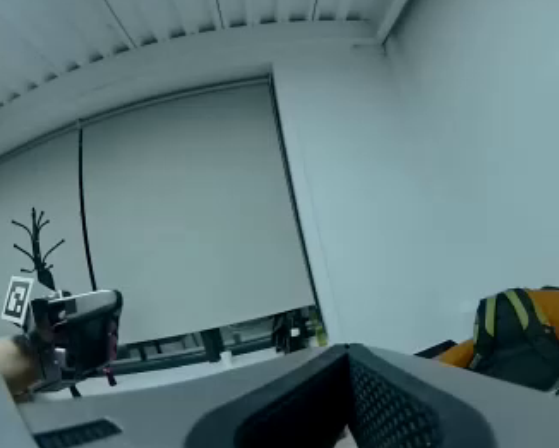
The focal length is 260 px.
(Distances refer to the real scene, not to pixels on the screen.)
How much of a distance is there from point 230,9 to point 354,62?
0.978m

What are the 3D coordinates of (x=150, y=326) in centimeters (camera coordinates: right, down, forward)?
(-98.7, 74.3, 186.7)

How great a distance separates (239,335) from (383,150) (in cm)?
172.4

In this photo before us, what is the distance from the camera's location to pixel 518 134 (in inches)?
32.92

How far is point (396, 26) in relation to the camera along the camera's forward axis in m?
1.575

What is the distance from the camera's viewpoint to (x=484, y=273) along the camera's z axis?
3.908ft

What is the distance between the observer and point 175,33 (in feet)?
5.510

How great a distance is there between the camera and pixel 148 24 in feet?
5.049

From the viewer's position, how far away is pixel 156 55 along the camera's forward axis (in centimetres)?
172.0

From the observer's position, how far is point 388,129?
171.0cm

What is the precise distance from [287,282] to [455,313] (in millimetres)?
1243

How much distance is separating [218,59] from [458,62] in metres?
1.586

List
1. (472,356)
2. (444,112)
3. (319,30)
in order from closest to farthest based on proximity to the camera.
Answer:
(472,356)
(444,112)
(319,30)

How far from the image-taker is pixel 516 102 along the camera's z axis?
803mm

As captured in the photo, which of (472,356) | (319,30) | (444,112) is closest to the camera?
(472,356)

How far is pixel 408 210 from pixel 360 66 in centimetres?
118.8

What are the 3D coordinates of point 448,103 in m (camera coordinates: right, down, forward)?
(0.987, -0.756, 1.266)

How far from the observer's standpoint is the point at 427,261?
1.632 meters

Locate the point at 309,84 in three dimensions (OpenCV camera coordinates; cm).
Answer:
(17.7, -100.1, 174.4)

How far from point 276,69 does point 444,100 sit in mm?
1183

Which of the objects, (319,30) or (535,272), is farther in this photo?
(319,30)

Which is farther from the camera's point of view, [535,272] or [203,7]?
[203,7]

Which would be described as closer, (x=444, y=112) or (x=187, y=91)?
(x=444, y=112)
